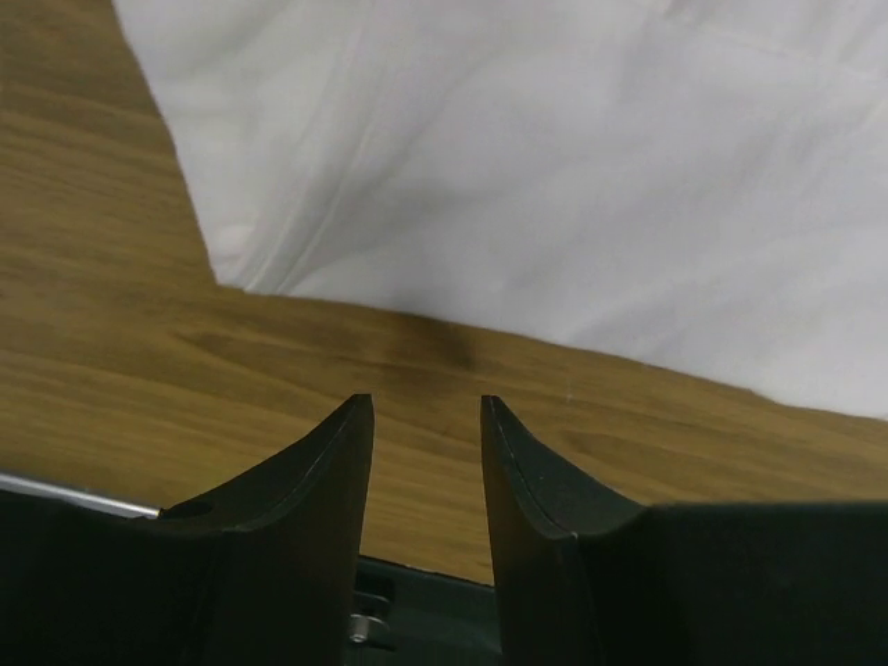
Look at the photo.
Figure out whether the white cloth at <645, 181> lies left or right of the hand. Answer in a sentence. In this image, the white cloth at <645, 181> sits on the gripper's right.
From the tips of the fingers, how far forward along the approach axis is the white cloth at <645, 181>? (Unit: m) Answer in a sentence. The white cloth at <645, 181> lies ahead of the gripper tips, along the gripper axis, by 0.021 m.
